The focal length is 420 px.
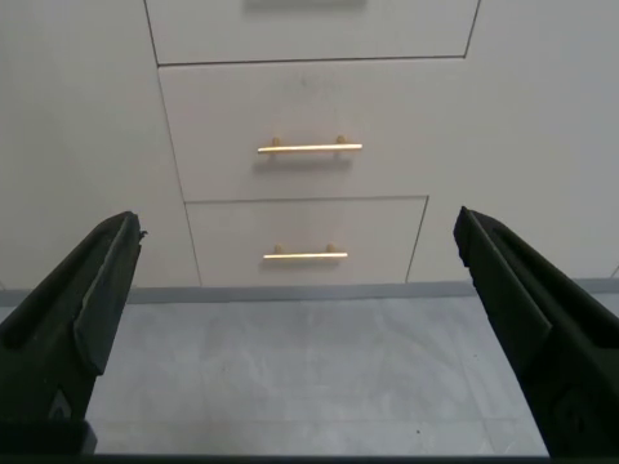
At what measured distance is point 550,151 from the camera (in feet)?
2.381

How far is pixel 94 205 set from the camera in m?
0.713

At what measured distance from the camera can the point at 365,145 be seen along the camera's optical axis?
67.9 cm

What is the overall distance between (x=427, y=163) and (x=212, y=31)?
39.4 centimetres

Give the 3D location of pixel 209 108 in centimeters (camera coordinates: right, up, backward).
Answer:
(-14.8, 18.1, -60.7)

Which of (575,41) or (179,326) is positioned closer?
(575,41)

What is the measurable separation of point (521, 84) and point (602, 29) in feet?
0.351

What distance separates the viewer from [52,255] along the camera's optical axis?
798 millimetres

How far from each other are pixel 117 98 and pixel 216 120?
142 mm

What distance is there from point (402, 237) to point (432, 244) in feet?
0.221

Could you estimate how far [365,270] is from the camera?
90.1 cm

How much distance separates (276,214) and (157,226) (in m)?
0.220

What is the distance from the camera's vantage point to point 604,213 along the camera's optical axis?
0.843m

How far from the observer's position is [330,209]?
0.765 m

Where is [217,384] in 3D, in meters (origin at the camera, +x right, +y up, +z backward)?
(-0.171, -0.280, -0.762)

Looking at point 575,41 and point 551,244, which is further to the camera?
point 551,244

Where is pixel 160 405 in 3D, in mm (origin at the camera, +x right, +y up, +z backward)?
(-267, -310, -732)

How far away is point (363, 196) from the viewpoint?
0.752 meters

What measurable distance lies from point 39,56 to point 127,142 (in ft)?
0.526

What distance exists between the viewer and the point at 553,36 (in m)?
0.590

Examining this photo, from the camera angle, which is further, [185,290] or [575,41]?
[185,290]
